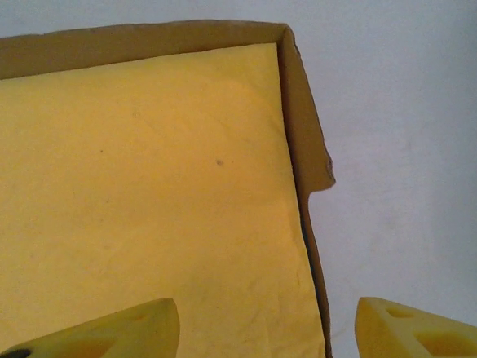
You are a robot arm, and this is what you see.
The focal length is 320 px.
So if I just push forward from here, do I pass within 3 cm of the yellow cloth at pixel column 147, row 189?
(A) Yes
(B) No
B
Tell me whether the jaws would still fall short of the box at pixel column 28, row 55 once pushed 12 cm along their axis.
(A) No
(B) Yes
A
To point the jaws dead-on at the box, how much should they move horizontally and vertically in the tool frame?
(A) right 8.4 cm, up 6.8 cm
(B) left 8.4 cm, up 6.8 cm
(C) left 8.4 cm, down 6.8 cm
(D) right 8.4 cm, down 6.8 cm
B
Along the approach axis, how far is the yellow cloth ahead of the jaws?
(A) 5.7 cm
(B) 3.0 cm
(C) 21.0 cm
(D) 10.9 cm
A
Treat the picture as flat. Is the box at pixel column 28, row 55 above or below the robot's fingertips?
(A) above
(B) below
A
